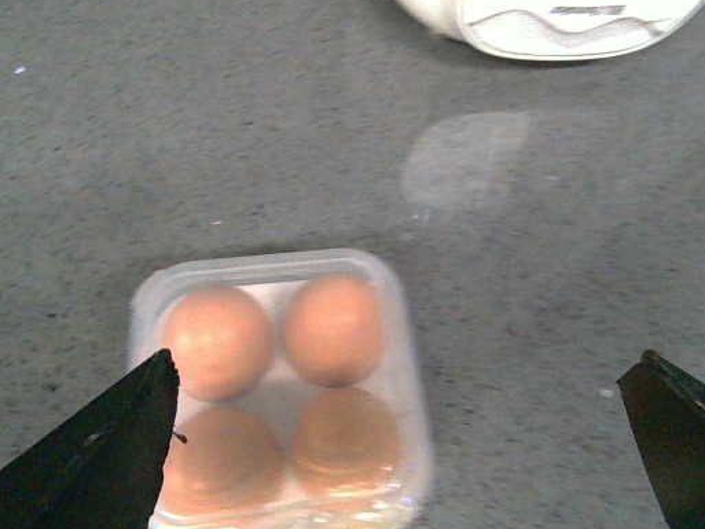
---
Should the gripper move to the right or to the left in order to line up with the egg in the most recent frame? left
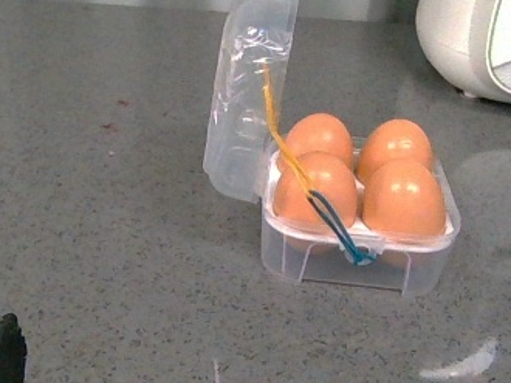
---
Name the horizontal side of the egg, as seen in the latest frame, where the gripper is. left
